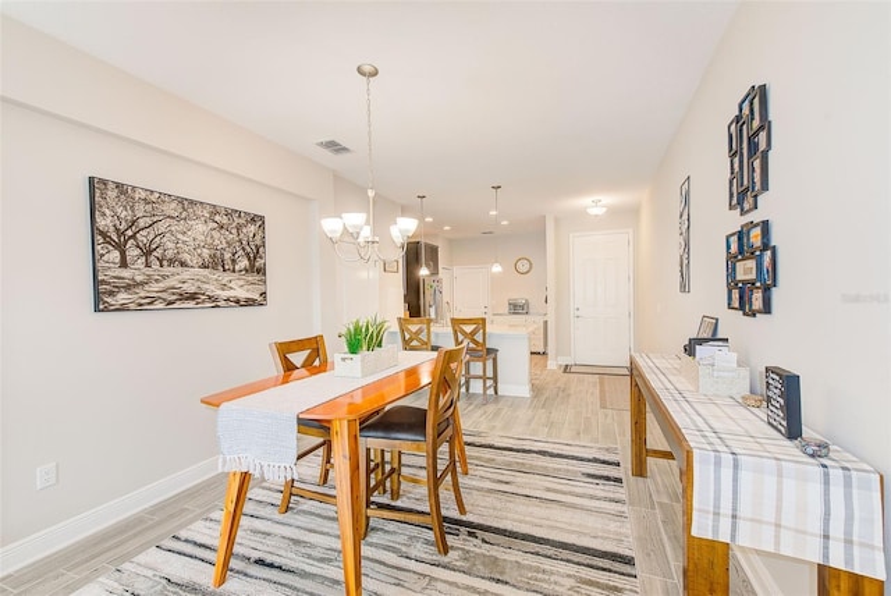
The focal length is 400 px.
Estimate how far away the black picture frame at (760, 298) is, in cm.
162.2
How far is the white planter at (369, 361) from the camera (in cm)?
214.8
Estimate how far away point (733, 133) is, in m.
1.897
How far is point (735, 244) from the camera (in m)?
1.880
